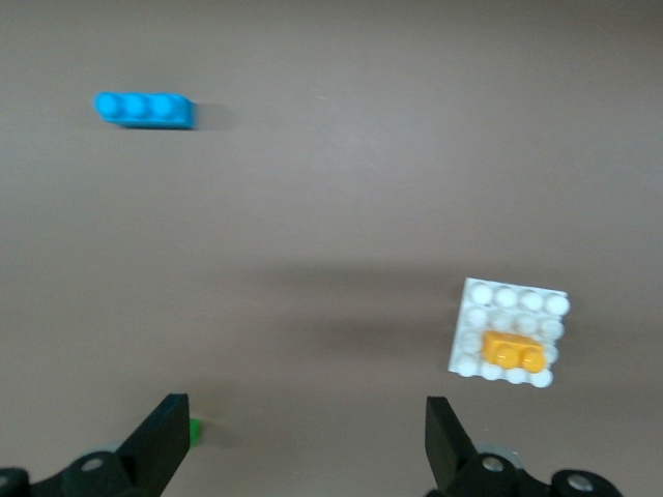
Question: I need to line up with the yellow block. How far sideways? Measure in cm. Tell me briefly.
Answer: Maybe 21.6 centimetres right.

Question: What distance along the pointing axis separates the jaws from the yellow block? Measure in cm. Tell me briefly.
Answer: 29.9 centimetres forward.

